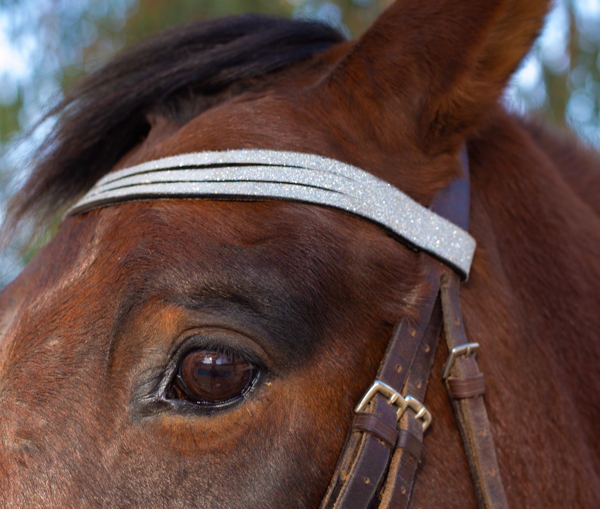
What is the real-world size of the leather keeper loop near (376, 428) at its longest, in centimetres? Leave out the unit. 2.3
